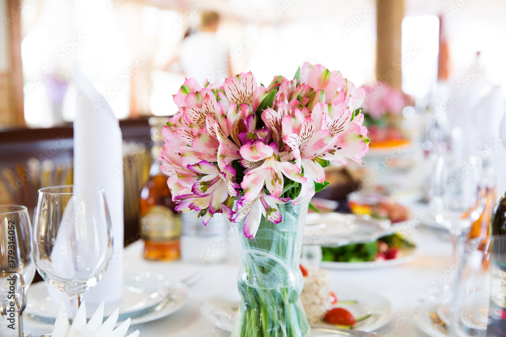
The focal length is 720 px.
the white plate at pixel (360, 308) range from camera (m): 0.931
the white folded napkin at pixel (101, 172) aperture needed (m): 0.059
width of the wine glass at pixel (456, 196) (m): 0.083
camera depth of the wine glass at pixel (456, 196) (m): 1.086
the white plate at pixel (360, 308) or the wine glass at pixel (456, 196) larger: white plate
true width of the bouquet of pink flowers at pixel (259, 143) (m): 0.206
